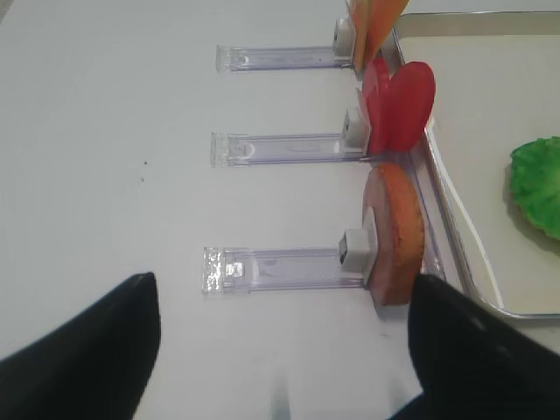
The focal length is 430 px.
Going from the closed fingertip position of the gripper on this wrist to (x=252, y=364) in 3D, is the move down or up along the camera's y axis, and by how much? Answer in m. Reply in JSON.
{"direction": "down", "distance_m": 0.092}

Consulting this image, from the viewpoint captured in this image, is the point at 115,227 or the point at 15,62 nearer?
the point at 115,227

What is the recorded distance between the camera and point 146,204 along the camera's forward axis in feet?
1.23

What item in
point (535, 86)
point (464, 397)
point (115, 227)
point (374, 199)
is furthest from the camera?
point (535, 86)

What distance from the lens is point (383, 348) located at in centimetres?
30.5

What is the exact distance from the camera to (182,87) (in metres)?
0.47

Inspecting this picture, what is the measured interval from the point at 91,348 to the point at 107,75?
0.45m

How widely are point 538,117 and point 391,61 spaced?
0.16 m

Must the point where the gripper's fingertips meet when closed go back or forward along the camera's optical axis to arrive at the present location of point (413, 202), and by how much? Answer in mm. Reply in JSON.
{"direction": "forward", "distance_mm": 138}

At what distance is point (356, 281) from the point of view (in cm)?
33.2

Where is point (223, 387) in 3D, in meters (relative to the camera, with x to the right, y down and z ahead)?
(-0.039, 0.132, 0.289)

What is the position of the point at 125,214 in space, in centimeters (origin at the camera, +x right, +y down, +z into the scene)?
(-13.3, 2.1, 36.9)

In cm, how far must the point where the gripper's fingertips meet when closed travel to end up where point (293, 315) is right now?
20.7

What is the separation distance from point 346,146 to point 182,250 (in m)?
0.18

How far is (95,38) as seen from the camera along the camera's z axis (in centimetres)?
51.8

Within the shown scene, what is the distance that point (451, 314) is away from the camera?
0.331 feet

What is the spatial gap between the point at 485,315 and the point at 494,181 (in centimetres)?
33.7

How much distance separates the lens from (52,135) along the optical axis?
42.4 cm

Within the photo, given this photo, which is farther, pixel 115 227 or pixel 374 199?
pixel 115 227

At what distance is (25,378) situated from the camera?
0.07m

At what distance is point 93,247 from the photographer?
35.1 cm

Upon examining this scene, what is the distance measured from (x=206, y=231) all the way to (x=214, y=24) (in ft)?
0.98

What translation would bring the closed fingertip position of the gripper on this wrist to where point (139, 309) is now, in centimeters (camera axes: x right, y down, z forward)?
(-3.8, 0.3, -0.9)

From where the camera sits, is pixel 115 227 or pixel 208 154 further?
pixel 208 154

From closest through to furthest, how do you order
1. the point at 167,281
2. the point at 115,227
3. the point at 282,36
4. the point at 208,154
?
the point at 167,281 < the point at 115,227 < the point at 208,154 < the point at 282,36

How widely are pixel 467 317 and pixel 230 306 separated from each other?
249 millimetres

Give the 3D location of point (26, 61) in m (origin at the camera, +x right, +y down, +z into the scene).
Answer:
(-0.289, -0.146, 0.490)
